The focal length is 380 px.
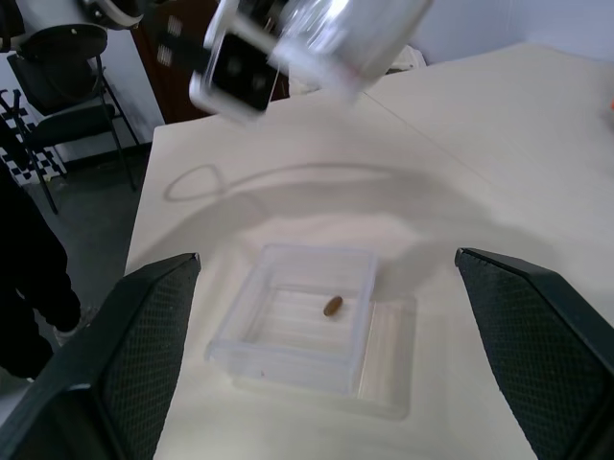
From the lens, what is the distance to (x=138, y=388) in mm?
65

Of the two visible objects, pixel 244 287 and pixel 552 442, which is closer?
pixel 552 442

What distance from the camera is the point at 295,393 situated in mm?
269

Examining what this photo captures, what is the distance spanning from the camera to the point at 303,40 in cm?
15.1

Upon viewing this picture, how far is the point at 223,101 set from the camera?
0.794ft

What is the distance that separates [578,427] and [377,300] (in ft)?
0.87

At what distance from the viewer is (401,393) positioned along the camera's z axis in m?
0.26

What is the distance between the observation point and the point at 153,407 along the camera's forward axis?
7.1 cm

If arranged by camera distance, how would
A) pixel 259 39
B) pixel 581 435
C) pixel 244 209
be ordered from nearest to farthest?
pixel 581 435 < pixel 259 39 < pixel 244 209

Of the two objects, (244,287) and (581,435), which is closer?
(581,435)

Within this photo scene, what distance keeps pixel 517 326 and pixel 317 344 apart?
23.4 cm

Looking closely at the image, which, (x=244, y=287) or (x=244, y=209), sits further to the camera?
(x=244, y=209)

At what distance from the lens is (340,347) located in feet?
0.96

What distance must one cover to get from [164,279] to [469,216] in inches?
14.82

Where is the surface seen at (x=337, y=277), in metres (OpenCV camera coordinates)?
(0.032, 0.045, 0.351)

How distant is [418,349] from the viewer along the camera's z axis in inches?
11.09

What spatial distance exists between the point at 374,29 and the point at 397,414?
0.23 meters

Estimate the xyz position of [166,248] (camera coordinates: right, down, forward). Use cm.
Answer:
(-15.4, 2.3, 43.2)

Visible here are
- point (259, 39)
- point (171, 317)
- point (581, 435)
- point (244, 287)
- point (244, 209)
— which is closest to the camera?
point (581, 435)

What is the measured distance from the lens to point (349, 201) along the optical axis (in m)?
0.45

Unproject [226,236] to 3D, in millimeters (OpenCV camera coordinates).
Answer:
(-85, 9, 432)

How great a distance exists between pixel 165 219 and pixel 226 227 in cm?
9.2

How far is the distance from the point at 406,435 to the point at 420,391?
1.27 inches
